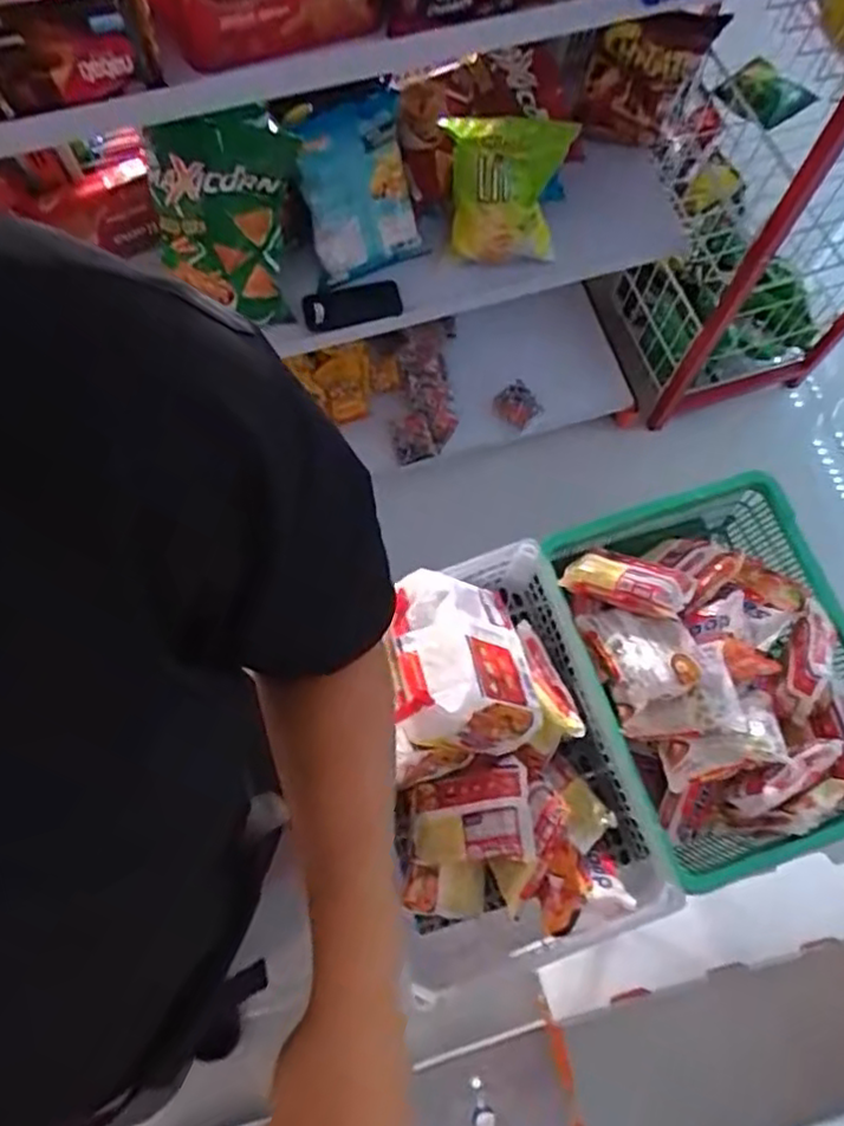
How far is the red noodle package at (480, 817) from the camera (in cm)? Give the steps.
Edge pixels: (412, 810), (530, 810)
Real size ~ 13.8 cm
Apparent size = 530 - 412 = 118 px
Focal length ~ 710 px
Distance from the camera = focal length * real size / apparent size = 710 * 13.8 / 118 = 83.0 cm
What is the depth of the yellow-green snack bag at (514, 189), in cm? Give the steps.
Edge pixels: (507, 116), (507, 262)
Real size ~ 19.7 cm
Apparent size = 262 - 116 = 146 px
Distance from the camera = focal length * real size / apparent size = 710 * 19.7 / 146 = 95.8 cm
